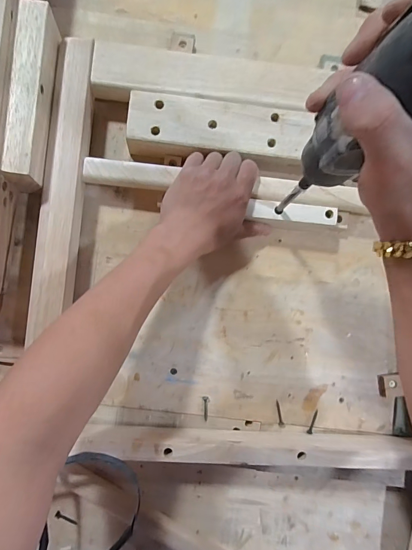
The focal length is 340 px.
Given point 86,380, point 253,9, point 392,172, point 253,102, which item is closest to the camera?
point 392,172

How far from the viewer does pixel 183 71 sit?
39.2cm

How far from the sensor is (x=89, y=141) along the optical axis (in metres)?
0.396

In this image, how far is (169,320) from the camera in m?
0.401

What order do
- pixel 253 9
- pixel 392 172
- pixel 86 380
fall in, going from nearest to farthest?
1. pixel 392 172
2. pixel 86 380
3. pixel 253 9

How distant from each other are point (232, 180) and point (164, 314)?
167 mm

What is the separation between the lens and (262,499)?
41.0 centimetres

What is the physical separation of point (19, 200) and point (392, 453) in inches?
19.74

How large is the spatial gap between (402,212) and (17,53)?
37.5 cm

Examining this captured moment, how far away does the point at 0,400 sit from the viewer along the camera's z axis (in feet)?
0.633

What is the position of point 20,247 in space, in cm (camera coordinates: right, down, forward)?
(-21.9, -3.2, 38.7)

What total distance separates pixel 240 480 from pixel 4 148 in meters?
0.456

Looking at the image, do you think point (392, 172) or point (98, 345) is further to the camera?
point (98, 345)

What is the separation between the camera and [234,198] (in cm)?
35.9

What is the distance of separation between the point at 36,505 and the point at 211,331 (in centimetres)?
25.8

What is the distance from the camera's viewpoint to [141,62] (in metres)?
0.389

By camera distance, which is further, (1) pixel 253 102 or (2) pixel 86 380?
(1) pixel 253 102

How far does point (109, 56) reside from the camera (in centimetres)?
38.2

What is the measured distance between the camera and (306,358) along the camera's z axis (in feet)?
1.368

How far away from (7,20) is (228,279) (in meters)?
0.344

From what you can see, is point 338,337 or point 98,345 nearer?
point 98,345

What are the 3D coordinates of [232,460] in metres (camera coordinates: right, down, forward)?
(0.027, 0.194, 0.345)

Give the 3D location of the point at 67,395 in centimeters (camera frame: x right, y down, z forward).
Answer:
(-9.2, 8.0, 21.2)
